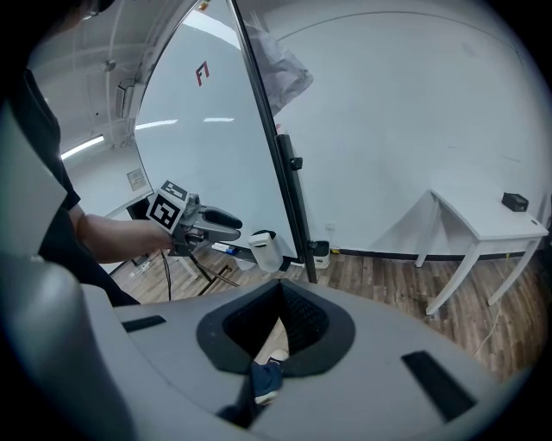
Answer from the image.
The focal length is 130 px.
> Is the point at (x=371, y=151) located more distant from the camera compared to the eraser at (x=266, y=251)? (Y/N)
Y
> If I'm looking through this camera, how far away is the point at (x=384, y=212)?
93.6 centimetres
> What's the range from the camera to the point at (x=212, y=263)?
172.6 centimetres
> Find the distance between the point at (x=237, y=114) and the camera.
23.2 centimetres
